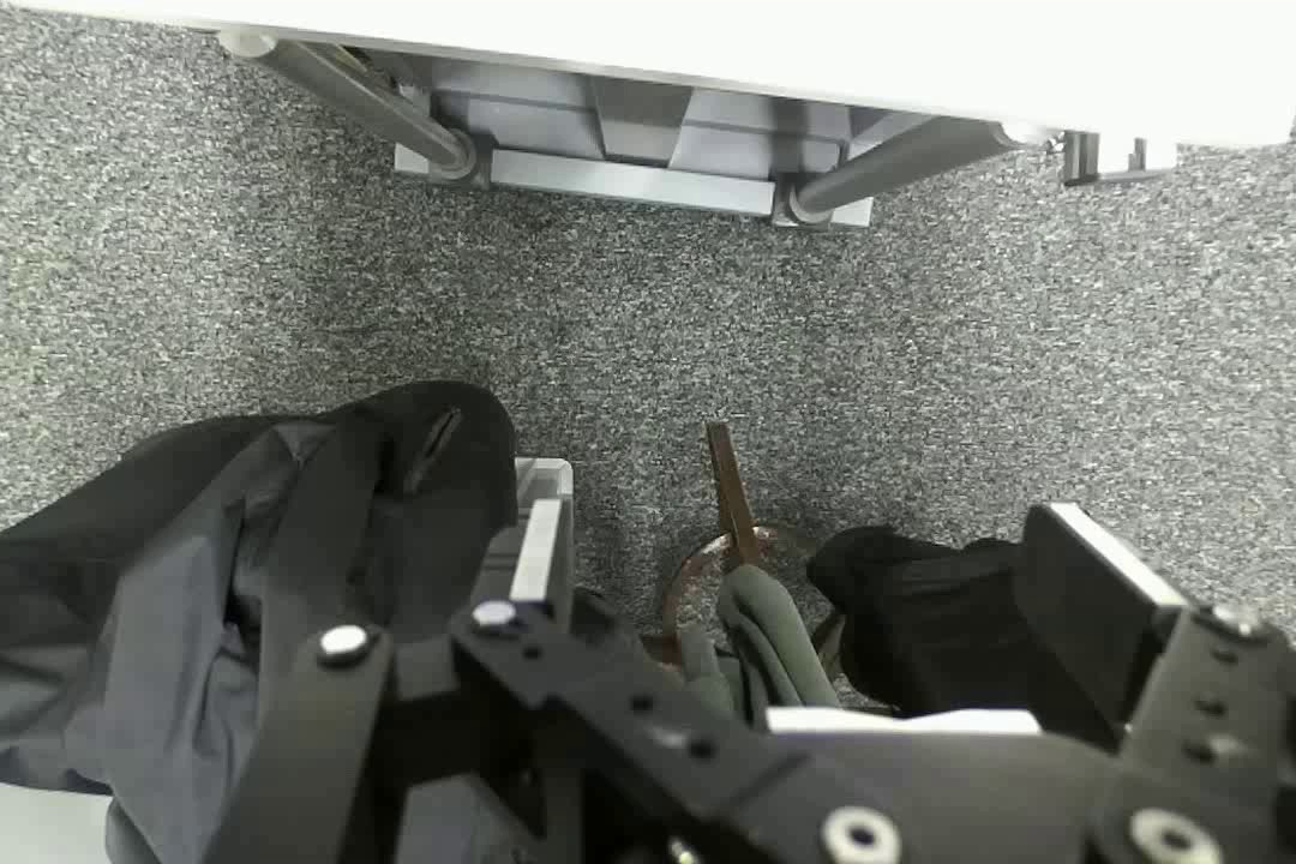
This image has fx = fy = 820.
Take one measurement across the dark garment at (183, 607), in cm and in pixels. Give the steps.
Actual size ~ 44.9 cm
Opposite edges: (0, 781), (418, 384)
Apparent size = sqrt((418 - 0)**2 + (781 - 384)**2) = 576 px
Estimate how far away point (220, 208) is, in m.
1.113
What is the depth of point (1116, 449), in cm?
118.1
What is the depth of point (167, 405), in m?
1.162
